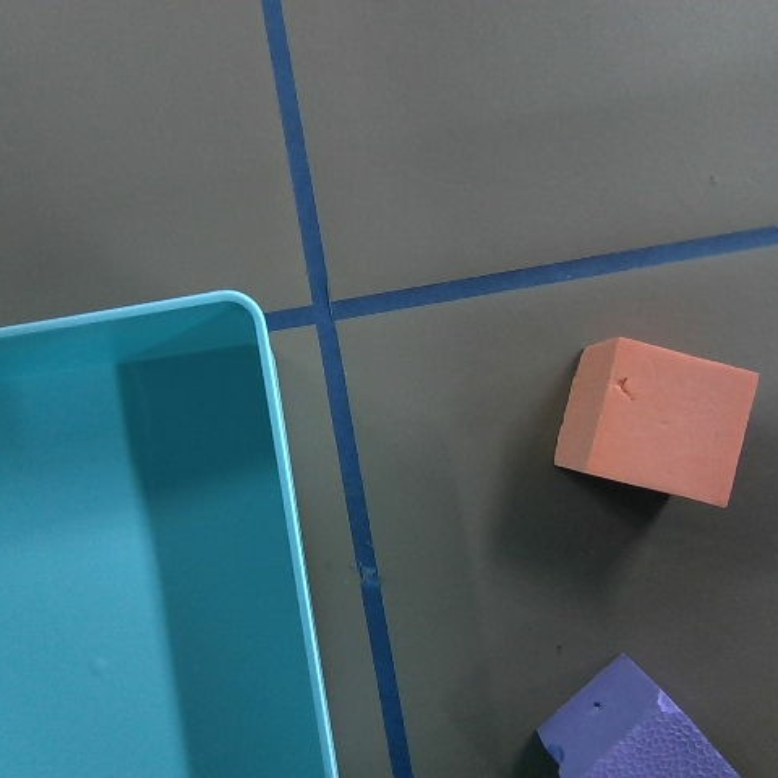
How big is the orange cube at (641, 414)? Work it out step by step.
Actual span ≈ 7.7 cm
Endpoints: (570, 397), (743, 439)
Span in the image = sqrt((743 - 570)^2 + (439 - 397)^2) = 178 px
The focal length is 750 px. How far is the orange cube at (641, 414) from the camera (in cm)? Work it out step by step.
Distance = focal length * actual span / span in the image = 750 * 7.7 / 178 = 32.4 cm
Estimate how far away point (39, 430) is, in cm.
38.2
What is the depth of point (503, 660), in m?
0.379
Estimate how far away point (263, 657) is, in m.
0.379
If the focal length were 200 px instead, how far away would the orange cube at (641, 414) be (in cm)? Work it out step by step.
Distance = focal length * actual span / span in the image = 200 * 7.7 / 178 = 8.7 cm
